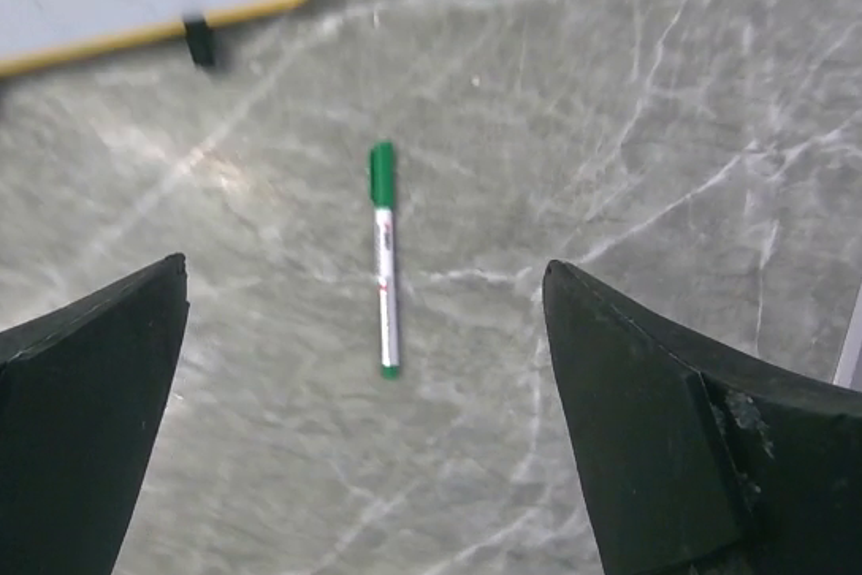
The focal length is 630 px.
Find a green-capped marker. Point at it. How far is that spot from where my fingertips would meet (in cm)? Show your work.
Where the fingertips would meet: at (363, 273), depth ≈ 14.9 cm
Green-capped marker: at (382, 156), depth ≈ 38.6 cm
Ahead = object depth - fingertip depth = 38.6 - 14.9 = 23.7 cm
Right of the fingertips ≈ 0.3 cm
Down from the fingertips ≈ -4.3 cm
Distance = sqrt(ahead^2 + right^2 + down^2) = sqrt(23.7^2 + 0.3^2 + (-4.3)^2) = 24.1 cm
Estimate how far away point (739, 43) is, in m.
0.41
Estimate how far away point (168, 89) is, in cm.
40.1
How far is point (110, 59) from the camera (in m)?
0.41
